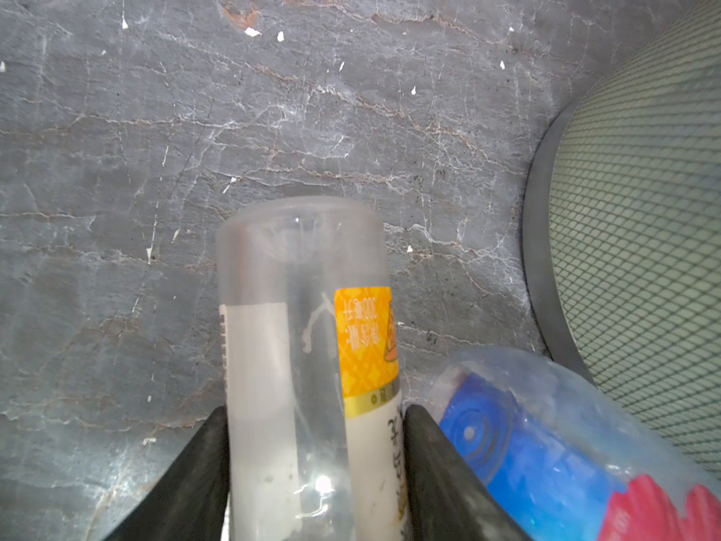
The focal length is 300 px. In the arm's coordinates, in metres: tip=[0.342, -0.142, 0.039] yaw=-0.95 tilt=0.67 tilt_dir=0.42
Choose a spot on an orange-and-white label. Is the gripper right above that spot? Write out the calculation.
Orange-and-white label: at (367, 347)
Going straight down, the gripper lands at: (320, 431)
Error right in the image: about 0.007 m
Error up in the image: about 0.026 m
Image right, in the arm's axes = (cos(yaw), sin(yaw)) = (cos(-0.95), sin(-0.95)) = (0.582, -0.813)
Image up, in the arm's axes = (-sin(yaw), cos(yaw)) = (0.813, 0.582)
Move = error right * image right + error up * image up = 0.007 * (0.582, -0.813) + 0.026 * (0.813, 0.582) = (0.025, 0.009) m
Target = tip + move = (0.342, -0.142) + (0.025, 0.009) = (0.367, -0.133) m
Distance to move = sqrt(0.025^2 + 0.009^2) = 0.027 m
Lined up (within 0.02 m)? 0.027 >= 0.02, so no
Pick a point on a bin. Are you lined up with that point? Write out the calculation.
Bin: at (661, 211)
Going straight down, the gripper lands at: (320, 431)
Error right in the image: about 0.113 m
Error up in the image: about 0.065 m
Image right, in the arm's axes = (cos(yaw), sin(yaw)) = (cos(-0.95), sin(-0.95)) = (0.582, -0.813)
Image up, in the arm's axes = (-sin(yaw), cos(yaw)) = (0.813, 0.582)
Move = error right * image right + error up * image up = 0.113 * (0.582, -0.813) + 0.065 * (0.813, 0.582) = (0.119, -0.054) m
Target = tip + move = (0.342, -0.142) + (0.119, -0.054) = (0.461, -0.196) m
Distance to move = sqrt(0.119^2 + (-0.054)^2) = 0.131 m
Lined up (within 0.02 m)? 0.131 >= 0.02, so no
